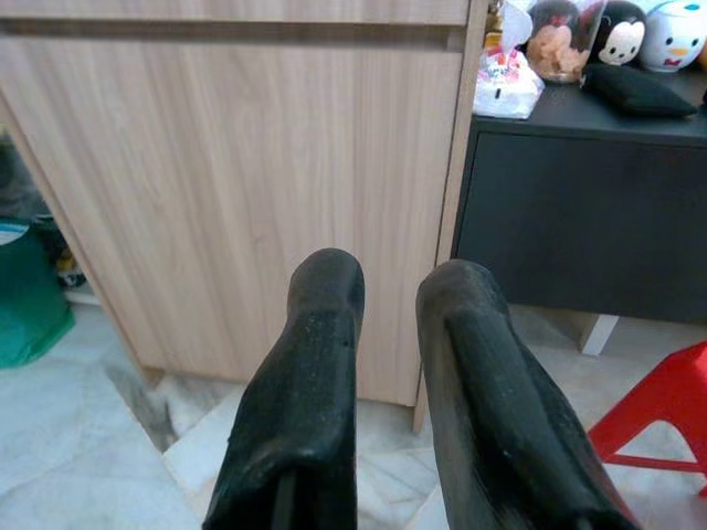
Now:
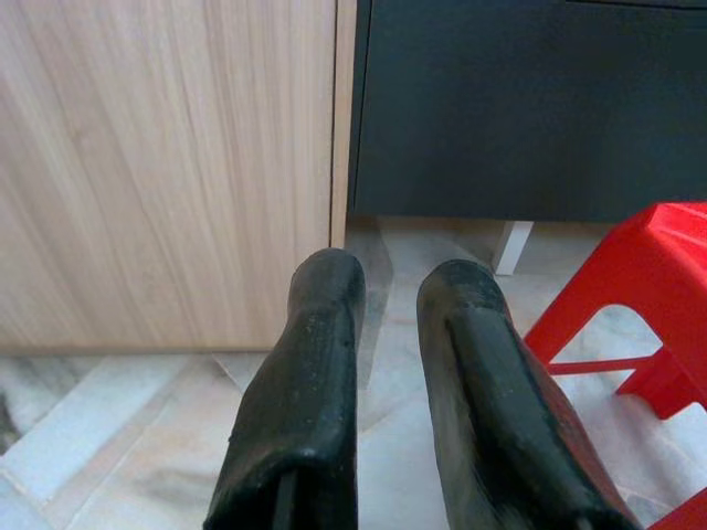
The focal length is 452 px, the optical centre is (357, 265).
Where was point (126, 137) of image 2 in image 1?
[288, 245]
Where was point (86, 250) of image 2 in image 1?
[246, 312]
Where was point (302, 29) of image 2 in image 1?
[421, 189]
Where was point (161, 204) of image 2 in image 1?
hidden
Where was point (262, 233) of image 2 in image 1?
[375, 315]
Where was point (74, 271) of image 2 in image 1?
[234, 325]
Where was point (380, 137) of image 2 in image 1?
[477, 238]
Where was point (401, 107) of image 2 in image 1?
[497, 218]
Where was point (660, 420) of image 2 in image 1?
out of view
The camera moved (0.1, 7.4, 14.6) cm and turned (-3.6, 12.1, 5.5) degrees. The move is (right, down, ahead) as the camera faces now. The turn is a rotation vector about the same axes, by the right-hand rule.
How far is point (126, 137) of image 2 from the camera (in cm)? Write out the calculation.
In image 1: (288, 245)
Lens distortion: small
Corrected for the turn = (288, 245) rotated by (3.6, -12.1, -5.5) degrees = (182, 226)
Shift in y = 226 − 137 = 89 px
Pixels from centre = 226 − 265 = -39 px
Depth = (focal length × move down − pixels from centre × move ahead) / shift = (452 × 7.4 − (-39) × 14.6) / 89 = (3344.8 − (-569.4)) / 89 = 3914.2 / 89 = 44.0 cm
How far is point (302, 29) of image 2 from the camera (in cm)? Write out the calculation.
In image 1: (421, 189)
Lens distortion: small
Corrected for the turn = (421, 189) rotated by (3.6, -12.1, -5.5) degrees = (316, 159)
Shift in y = 159 − 29 = 130 px
Pixels from centre = 159 − 265 = -106 px
Depth = (focal length × move down − pixels from centre × move ahead) / shift = (452 × 7.4 − (-106) × 14.6) / 130 = (3344.8 − (-1547.6)) / 130 = 4892.4 / 130 = 37.6 cm
